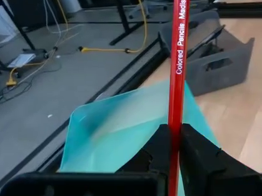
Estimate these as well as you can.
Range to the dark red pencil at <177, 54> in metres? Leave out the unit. 0.09
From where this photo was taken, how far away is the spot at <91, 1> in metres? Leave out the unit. 4.71
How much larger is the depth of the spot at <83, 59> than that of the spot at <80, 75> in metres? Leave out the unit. 0.41
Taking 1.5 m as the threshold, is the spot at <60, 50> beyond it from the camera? Yes
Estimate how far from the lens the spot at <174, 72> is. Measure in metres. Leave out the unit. 0.09
